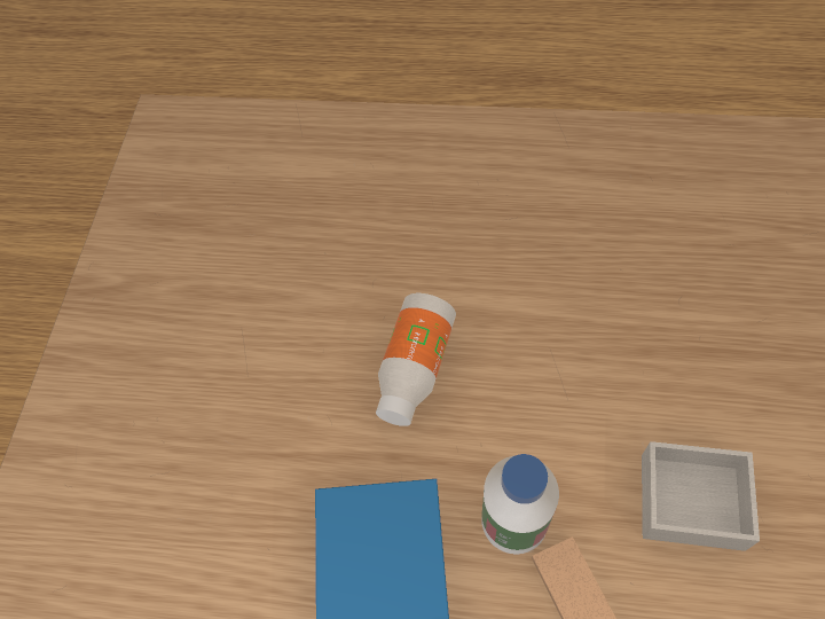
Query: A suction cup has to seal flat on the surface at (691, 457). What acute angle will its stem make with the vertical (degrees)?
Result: 89
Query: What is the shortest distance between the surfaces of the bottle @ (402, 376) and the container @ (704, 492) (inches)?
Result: 7
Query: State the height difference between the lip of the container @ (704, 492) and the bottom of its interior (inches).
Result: 1
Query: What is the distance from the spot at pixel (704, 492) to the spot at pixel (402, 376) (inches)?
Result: 10
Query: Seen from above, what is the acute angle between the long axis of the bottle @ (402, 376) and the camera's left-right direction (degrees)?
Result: 73
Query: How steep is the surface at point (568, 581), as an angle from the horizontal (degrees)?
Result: 0
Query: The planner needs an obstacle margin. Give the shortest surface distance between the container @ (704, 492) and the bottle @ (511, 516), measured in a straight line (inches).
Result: 3
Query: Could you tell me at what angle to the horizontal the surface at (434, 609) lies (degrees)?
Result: 0
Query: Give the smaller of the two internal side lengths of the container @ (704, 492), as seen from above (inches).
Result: 2
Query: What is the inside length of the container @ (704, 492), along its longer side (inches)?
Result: 3
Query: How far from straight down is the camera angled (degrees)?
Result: 30
